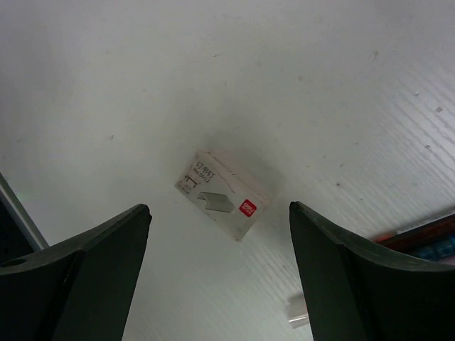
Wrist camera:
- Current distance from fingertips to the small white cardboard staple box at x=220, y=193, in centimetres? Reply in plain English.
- 1.9 cm away.
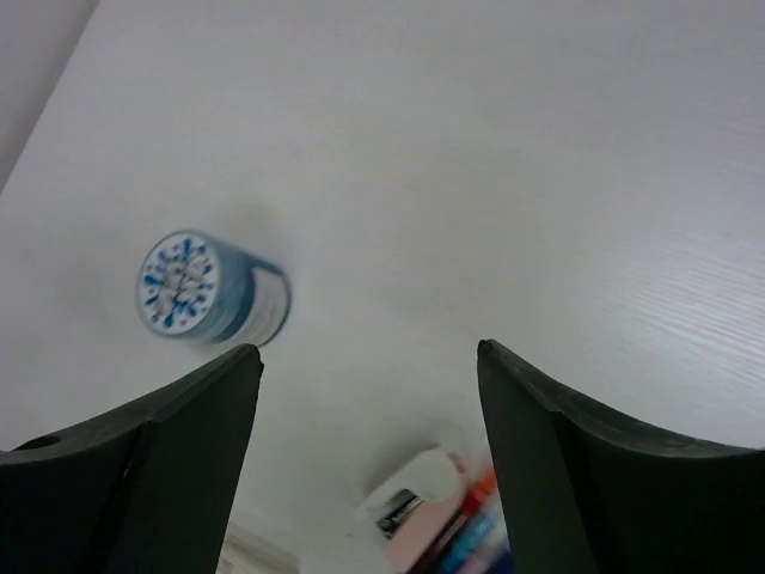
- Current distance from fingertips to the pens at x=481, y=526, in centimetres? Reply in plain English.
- 15.1 cm away.
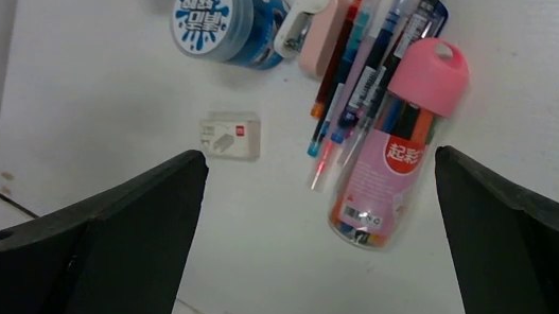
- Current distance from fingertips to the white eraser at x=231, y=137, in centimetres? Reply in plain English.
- 20.1 cm away.
